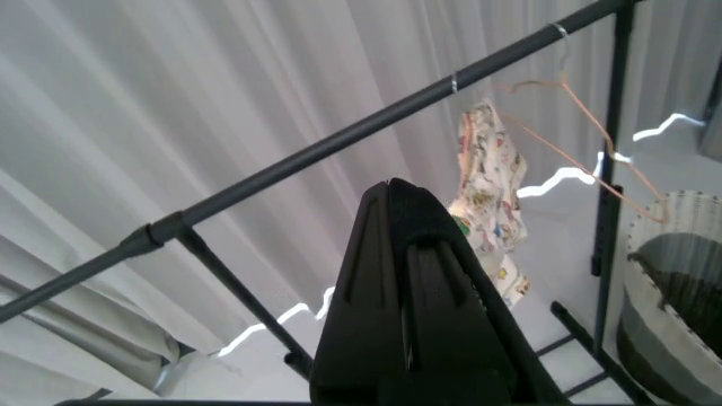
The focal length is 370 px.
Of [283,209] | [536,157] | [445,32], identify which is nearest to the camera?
[445,32]

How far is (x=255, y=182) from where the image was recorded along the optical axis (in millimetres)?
460

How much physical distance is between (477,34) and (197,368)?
1.814 m

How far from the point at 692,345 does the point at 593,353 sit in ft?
1.511

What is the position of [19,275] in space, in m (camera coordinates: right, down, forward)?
(-1.087, 0.232, 1.175)

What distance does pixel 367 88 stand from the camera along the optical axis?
1218 mm

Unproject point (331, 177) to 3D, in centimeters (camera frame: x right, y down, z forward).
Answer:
(-9.8, -9.8, 137.8)

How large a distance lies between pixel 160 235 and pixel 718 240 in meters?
1.361

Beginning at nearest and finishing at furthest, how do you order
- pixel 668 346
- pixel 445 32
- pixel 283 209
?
pixel 668 346
pixel 445 32
pixel 283 209

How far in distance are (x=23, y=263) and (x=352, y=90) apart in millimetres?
1186

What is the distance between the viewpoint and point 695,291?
1.118 meters

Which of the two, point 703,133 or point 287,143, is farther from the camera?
point 703,133

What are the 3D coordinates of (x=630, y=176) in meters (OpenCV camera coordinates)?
(1.201, -0.121, 1.606)

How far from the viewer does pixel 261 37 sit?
1.030 m

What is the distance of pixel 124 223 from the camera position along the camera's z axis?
3.962ft

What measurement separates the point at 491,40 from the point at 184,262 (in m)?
1.362

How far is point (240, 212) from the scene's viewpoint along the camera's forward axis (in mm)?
1331

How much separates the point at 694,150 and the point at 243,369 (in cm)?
220.6

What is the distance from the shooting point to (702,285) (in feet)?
3.617

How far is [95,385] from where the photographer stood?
152.7cm

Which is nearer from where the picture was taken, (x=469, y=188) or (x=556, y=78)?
(x=469, y=188)

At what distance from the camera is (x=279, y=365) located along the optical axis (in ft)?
5.118

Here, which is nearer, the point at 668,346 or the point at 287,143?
the point at 668,346
